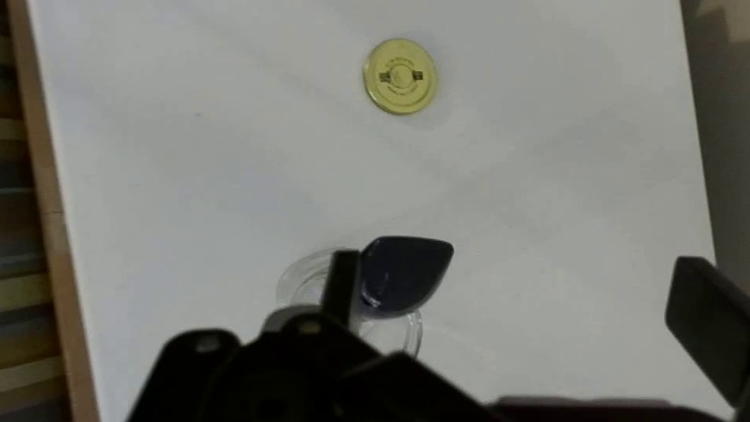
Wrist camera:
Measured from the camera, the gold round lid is 20.0 inches away.
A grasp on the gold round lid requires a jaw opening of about 2.6 inches.
